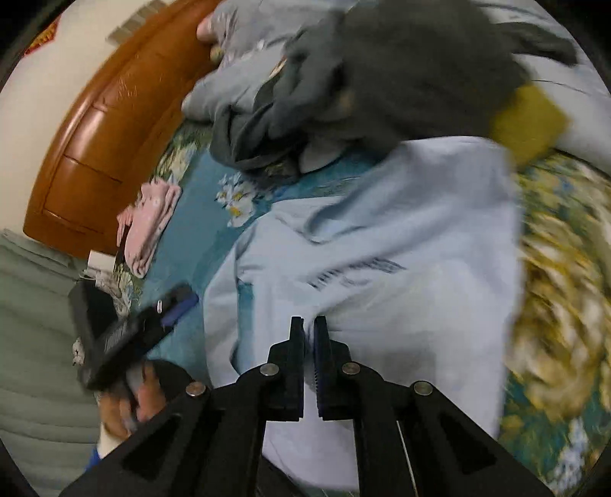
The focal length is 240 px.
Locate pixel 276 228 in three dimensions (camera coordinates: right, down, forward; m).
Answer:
(-0.043, -0.050, 0.356)

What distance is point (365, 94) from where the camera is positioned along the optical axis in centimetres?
19.2

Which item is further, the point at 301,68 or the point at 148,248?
the point at 148,248

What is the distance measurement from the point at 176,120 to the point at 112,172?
0.42m

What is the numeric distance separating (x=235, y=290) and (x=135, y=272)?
52.9cm

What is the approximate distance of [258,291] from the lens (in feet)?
1.11

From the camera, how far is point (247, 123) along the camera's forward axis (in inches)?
11.23

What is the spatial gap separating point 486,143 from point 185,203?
0.68m

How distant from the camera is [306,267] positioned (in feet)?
0.99

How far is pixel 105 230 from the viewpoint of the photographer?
832 millimetres

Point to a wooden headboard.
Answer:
[96, 126]

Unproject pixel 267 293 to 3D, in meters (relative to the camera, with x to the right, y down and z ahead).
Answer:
(-0.053, 0.046, 0.327)

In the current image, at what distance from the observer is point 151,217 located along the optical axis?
1.953 feet

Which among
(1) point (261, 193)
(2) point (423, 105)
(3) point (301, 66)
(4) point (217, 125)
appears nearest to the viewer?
(2) point (423, 105)

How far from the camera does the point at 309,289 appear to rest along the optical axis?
11.56 inches

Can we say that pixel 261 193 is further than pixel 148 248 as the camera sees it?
No

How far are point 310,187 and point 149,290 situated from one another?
0.56 m

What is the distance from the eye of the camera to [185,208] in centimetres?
57.9
